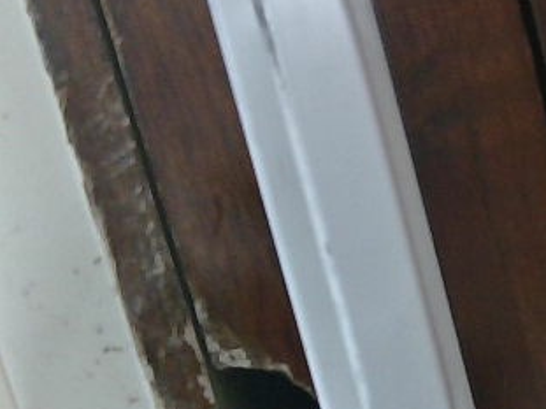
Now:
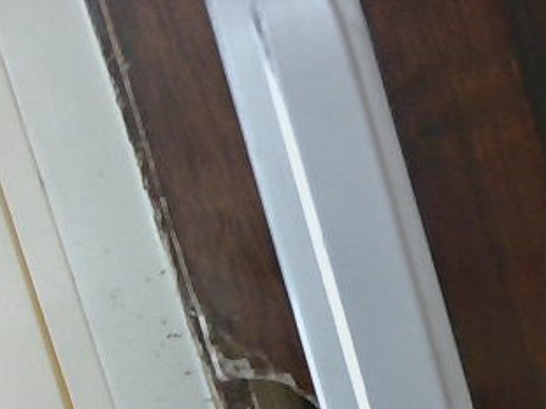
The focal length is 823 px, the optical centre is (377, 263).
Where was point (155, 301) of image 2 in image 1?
[86, 301]
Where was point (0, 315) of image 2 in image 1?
out of view
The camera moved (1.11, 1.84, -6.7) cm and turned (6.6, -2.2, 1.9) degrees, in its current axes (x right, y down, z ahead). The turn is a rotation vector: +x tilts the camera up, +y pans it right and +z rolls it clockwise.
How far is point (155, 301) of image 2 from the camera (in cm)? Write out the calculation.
Match in image 1: (86, 301)
Lens distortion: small
Without the rotation = (86, 301) rotated by (-6.6, 2.2, -1.9) degrees = (121, 405)
Shift in y = 405 - 301 = 104 px
Pixels from centre = 405 - 263 = 142 px
Depth = (focal length · move down - pixels from centre · move ahead) / shift = (823 · 1.84 - 142 · (-6.7)) / 104 = (1514.32 - (-951.4)) / 104 = 2465.72 / 104 = 23.7 cm
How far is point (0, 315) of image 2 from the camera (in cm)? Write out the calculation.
Match in image 1: out of view, so can't triangulate
Depth by eye ≈ 23.5 cm
